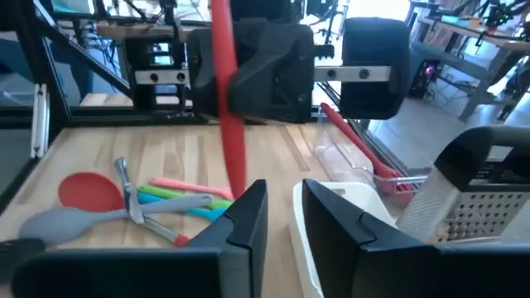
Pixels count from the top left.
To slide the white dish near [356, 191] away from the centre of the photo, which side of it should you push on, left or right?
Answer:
left
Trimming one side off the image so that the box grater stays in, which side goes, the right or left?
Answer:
left
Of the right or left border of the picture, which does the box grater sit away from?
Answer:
left
